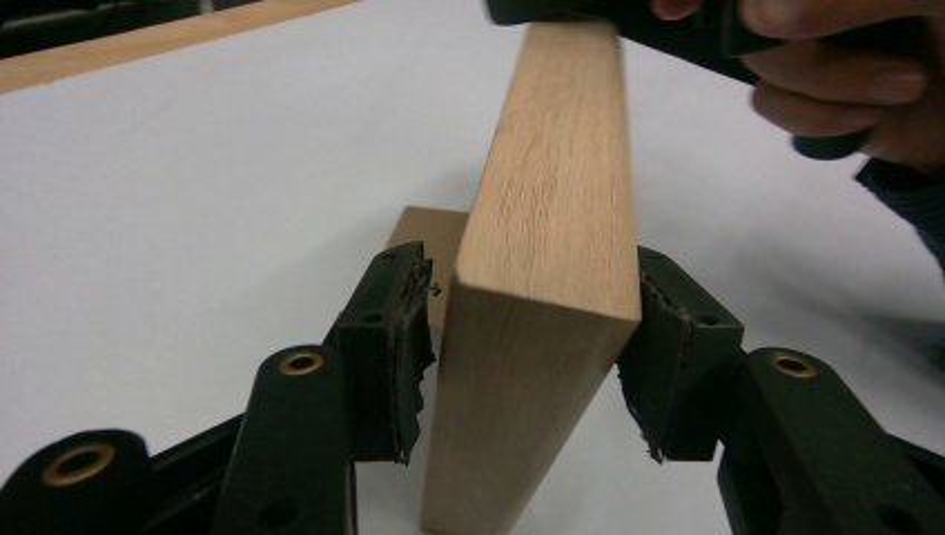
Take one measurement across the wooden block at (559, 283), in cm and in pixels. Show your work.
Actual span ≈ 2.9 cm
Edge pixels: (454, 270), (638, 294)
Span in pixels = √((638 − 454)² + (294 − 270)²) = 186 px
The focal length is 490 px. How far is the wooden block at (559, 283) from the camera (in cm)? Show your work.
Distance from the camera = focal length × actual span ÷ span in pixels = 490 × 2.9 ÷ 186 = 7.6 cm
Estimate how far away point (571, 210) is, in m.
0.086
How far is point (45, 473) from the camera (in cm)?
5.4
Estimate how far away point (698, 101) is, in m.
0.397
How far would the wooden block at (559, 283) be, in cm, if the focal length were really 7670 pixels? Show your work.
Distance from the camera = focal length × actual span ÷ span in pixels = 7670 × 2.9 ÷ 186 = 119.6 cm
